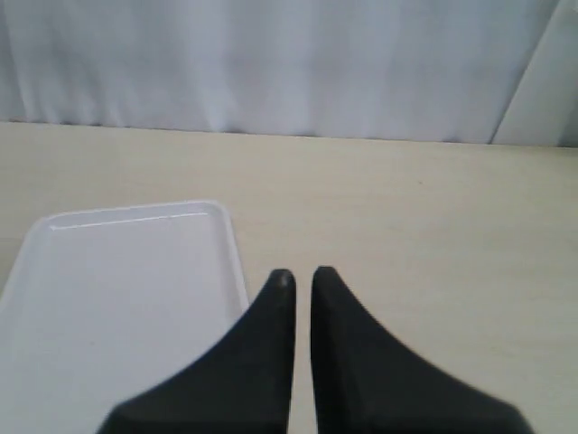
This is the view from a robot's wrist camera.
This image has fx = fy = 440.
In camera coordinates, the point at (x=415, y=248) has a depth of 49.3 cm.
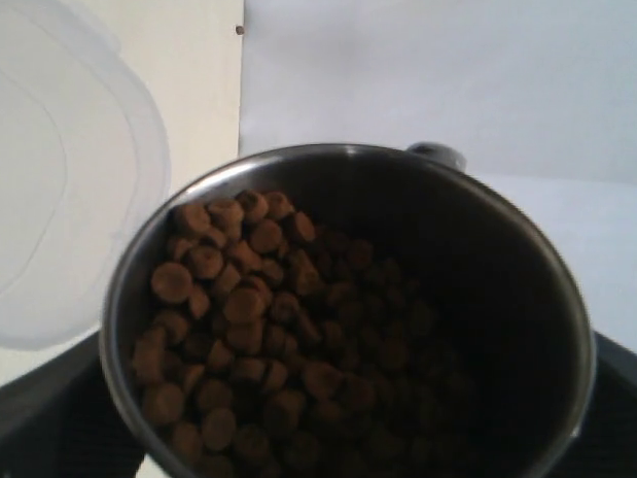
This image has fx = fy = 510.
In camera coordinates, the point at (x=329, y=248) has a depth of 11.5 cm.
